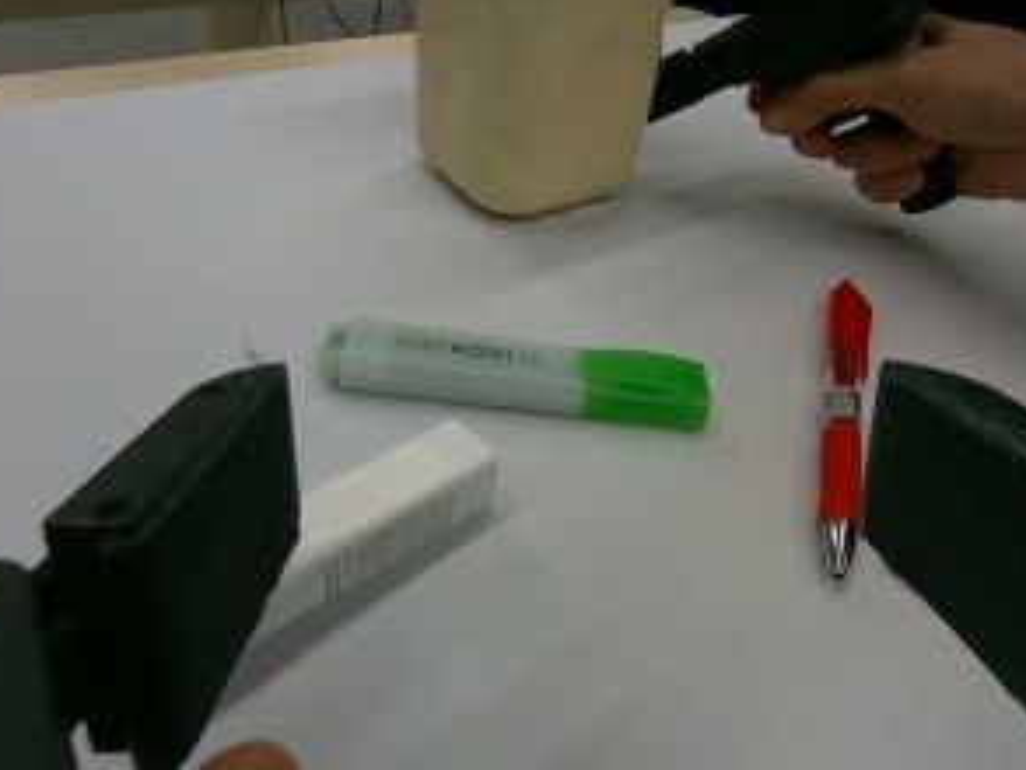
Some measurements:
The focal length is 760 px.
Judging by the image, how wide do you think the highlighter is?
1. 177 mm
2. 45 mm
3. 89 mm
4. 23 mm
4
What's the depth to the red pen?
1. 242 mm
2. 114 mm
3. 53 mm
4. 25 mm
1
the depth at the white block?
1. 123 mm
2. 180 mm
2
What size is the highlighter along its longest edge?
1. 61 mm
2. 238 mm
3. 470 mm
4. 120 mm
4
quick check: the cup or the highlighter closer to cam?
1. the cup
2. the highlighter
2
